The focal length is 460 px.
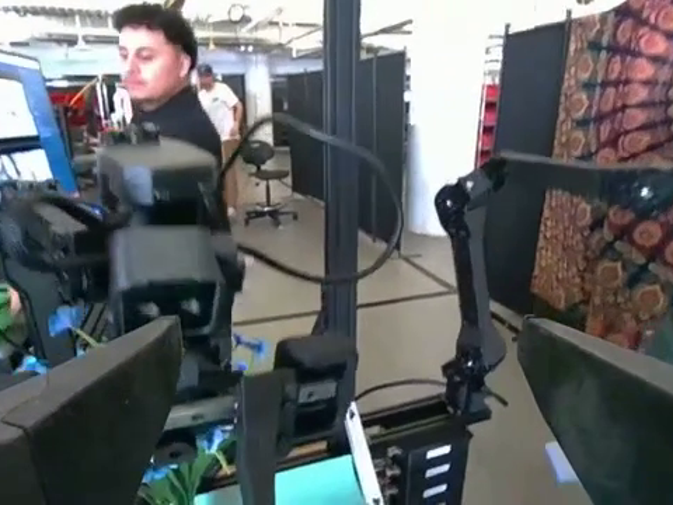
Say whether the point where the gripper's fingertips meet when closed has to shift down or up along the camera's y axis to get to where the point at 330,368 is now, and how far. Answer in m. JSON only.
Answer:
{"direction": "down", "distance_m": 0.043}

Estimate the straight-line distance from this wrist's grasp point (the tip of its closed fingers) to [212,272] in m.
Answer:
0.108

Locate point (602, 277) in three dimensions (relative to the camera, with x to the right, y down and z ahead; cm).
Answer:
(118.2, 11.0, 207.2)

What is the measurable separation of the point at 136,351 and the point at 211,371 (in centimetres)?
14.4

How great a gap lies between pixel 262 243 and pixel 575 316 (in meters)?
2.835

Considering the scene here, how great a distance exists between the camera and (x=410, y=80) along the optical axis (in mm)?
4149

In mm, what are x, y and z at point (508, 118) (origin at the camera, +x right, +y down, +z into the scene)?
(1004, -785, 2713)

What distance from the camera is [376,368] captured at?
2449 millimetres

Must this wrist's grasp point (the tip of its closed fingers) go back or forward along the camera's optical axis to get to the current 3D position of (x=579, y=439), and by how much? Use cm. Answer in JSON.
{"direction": "back", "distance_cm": 2.1}

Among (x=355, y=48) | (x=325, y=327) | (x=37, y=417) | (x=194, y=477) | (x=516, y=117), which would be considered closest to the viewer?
(x=37, y=417)

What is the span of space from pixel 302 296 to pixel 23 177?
240.2cm

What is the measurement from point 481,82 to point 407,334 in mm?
2505

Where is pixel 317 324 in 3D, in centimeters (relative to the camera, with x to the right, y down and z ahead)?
(-2.7, 10.0, 63.0)

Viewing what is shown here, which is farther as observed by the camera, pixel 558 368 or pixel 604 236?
pixel 604 236

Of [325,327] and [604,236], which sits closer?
[325,327]

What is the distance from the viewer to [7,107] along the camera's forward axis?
100.5 cm

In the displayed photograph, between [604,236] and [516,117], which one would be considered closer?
[604,236]

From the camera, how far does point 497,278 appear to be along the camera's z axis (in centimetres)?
299.3

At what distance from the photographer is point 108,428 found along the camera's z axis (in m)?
0.073

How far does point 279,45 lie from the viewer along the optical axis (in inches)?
193.24

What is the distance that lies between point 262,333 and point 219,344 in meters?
2.665

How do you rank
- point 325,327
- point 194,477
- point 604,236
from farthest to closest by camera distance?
point 604,236, point 325,327, point 194,477

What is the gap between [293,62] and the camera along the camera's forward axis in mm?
4945

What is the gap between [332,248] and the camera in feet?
1.916

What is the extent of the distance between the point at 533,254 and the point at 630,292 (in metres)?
0.675

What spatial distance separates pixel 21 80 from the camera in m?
1.075

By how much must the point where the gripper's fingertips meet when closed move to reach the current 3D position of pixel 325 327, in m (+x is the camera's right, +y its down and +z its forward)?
(-0.020, 0.082, 0.511)
